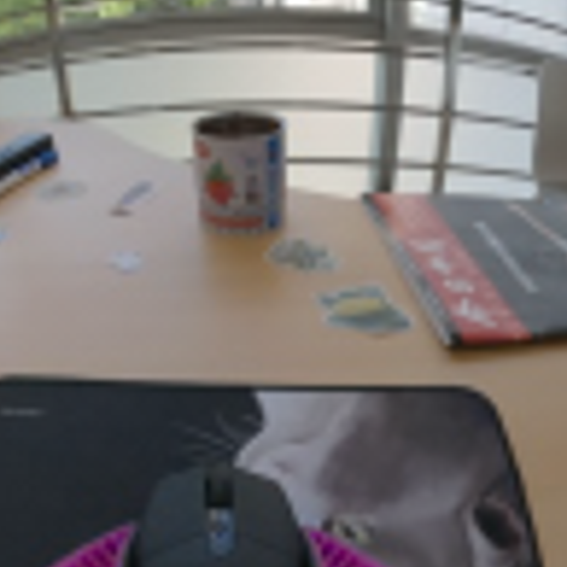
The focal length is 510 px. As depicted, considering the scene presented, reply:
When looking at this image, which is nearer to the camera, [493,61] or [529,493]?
[529,493]

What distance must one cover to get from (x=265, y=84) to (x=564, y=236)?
137.6 centimetres

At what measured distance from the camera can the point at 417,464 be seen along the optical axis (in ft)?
0.78

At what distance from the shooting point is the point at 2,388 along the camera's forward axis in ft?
0.87

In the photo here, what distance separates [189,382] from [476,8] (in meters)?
1.71

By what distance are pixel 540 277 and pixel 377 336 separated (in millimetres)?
164

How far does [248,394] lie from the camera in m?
0.27

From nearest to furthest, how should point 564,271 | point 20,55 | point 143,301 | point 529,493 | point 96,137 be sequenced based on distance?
point 529,493
point 143,301
point 564,271
point 96,137
point 20,55

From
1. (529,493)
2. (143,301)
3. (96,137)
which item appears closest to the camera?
(529,493)

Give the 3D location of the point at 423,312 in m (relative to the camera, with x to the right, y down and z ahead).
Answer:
(0.096, 0.018, 0.340)

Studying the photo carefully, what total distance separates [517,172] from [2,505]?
1.98 meters

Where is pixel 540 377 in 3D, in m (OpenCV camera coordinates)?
(0.166, 0.054, 0.293)

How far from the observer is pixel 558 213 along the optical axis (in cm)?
48.1

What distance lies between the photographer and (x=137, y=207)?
45.9cm

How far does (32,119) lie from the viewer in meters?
0.76

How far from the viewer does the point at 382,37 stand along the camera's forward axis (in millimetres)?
1576

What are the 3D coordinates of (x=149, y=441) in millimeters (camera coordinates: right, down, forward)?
(-67, 79, 243)

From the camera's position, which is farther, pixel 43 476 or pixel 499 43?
pixel 499 43

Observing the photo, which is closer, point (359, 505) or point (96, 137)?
point (359, 505)

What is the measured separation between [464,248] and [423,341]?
124 mm

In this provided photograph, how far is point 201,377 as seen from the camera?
284 mm

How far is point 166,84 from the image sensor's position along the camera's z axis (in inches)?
62.43

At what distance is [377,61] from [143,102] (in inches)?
31.44
